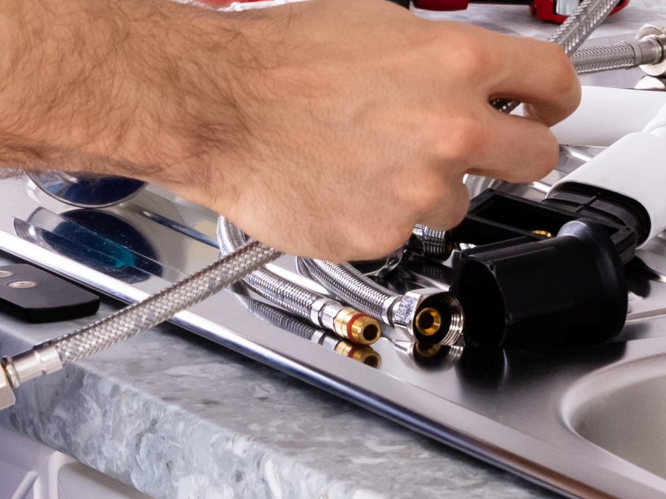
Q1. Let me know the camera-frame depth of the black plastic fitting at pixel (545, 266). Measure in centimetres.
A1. 119.7 centimeters

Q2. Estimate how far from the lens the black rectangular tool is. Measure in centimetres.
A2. 122.1 centimeters

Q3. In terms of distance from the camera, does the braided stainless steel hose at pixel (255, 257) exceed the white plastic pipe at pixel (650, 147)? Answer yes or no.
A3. no

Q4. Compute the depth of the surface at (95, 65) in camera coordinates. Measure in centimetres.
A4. 104.4 centimeters

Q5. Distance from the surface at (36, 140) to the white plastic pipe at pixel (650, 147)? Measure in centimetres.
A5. 34.6 centimeters

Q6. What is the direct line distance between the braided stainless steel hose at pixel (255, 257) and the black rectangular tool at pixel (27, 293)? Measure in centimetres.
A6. 16.0 centimeters

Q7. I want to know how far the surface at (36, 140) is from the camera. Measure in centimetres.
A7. 103.9 centimeters

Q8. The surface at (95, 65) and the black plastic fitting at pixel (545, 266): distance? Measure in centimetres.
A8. 21.5 centimeters

